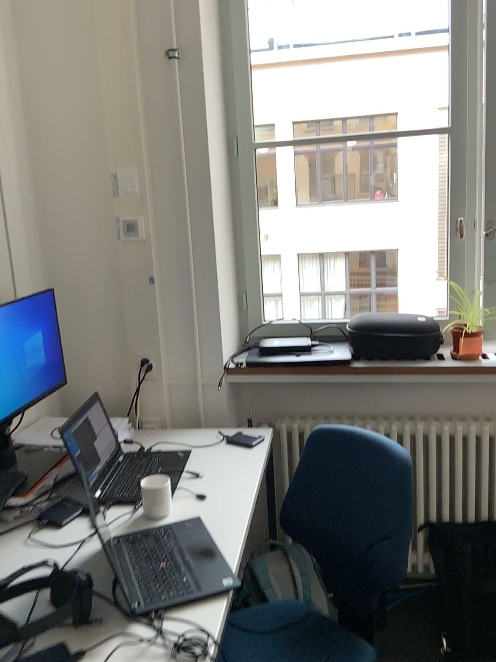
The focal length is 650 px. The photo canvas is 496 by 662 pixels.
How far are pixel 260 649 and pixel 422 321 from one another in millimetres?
1265

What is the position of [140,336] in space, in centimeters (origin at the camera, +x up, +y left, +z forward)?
(-2, 40, 244)

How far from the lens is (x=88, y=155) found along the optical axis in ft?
7.59

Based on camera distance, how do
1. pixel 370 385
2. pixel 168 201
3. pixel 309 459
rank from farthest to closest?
pixel 370 385
pixel 168 201
pixel 309 459

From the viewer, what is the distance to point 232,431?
2.37 metres

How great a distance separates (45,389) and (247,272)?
940 mm

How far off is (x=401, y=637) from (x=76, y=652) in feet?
4.96

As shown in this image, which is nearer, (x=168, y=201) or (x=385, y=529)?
(x=385, y=529)

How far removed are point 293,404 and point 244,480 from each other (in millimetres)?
656

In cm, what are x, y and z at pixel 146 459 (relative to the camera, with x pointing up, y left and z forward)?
(-40, 31, 203)

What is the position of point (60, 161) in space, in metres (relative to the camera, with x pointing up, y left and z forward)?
(0.61, 0.68, 2.34)

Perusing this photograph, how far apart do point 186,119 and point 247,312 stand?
31.5 inches

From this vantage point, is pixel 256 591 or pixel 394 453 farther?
pixel 256 591

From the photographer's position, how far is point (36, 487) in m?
1.87

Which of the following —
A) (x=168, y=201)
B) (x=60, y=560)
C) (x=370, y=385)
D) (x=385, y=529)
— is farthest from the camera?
(x=370, y=385)

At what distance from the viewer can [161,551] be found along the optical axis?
1.52m

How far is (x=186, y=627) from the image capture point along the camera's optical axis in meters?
1.28

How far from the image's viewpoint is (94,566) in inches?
59.8

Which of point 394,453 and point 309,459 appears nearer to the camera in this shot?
point 394,453

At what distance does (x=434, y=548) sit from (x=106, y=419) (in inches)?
51.3

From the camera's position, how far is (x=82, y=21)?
221 cm

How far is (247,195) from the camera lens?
254 cm

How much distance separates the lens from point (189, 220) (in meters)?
2.31
